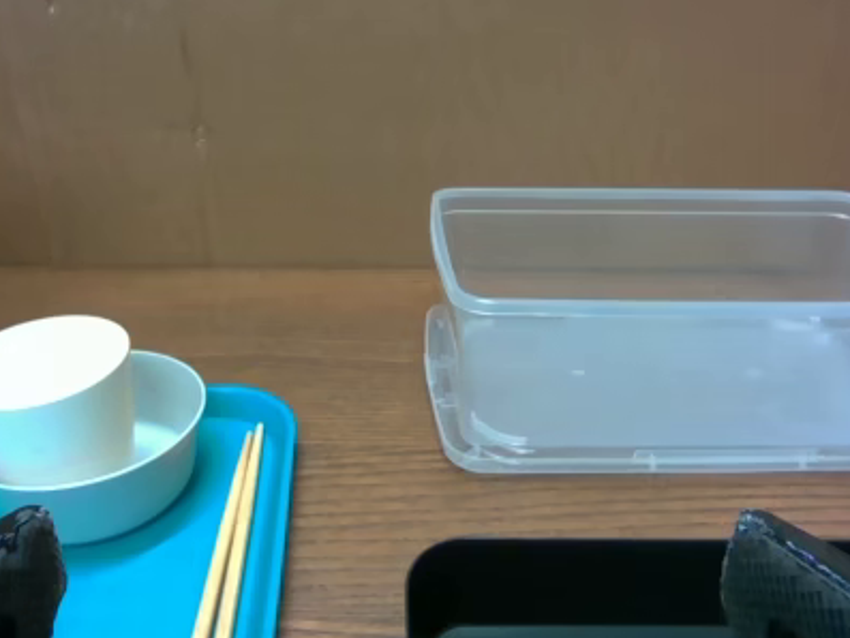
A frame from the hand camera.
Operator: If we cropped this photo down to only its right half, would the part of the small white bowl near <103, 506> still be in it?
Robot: No.
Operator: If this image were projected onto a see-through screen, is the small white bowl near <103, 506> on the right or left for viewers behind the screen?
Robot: Right.
